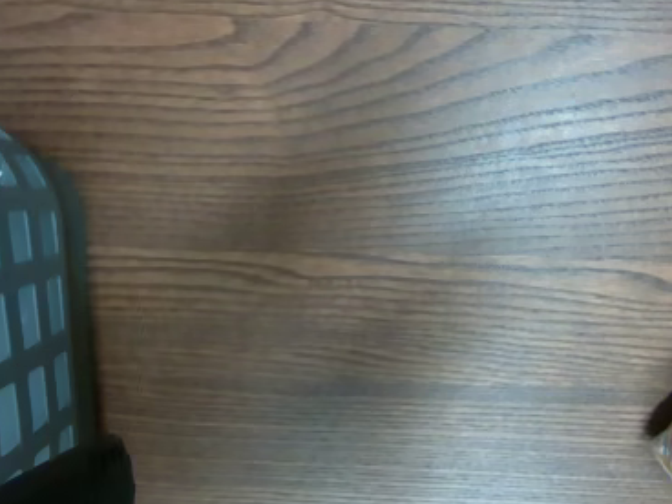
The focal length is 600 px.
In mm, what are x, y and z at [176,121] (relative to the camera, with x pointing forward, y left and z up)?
(329, 82, 68)

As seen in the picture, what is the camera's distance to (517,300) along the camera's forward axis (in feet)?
1.025

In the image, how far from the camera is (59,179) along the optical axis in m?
0.323

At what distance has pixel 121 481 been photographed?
0.093 m

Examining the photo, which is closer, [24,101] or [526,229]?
[526,229]

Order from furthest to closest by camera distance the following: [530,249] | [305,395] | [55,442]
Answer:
1. [305,395]
2. [530,249]
3. [55,442]

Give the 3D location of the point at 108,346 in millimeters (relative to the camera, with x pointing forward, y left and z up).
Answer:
(349, 123, -52)

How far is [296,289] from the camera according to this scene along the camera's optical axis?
1.081ft

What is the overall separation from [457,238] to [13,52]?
25.1cm

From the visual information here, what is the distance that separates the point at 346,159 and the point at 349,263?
0.055 metres

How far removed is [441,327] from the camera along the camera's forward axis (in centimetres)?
32.0

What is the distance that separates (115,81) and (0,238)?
11.5 cm

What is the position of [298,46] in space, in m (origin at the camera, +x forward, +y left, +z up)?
(0.315, 0.018, 0.106)

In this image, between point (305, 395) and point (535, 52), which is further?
point (305, 395)

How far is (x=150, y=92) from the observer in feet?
1.081

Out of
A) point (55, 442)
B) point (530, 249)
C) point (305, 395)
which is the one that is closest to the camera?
point (55, 442)

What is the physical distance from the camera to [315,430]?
33.7cm

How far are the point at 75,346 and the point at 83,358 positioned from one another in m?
0.016

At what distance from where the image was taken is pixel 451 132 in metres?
0.308

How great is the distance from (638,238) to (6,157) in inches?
11.87

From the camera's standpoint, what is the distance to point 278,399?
1.109ft

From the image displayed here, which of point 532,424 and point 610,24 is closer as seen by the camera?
point 610,24

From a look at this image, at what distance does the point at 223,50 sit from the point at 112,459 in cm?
26.8
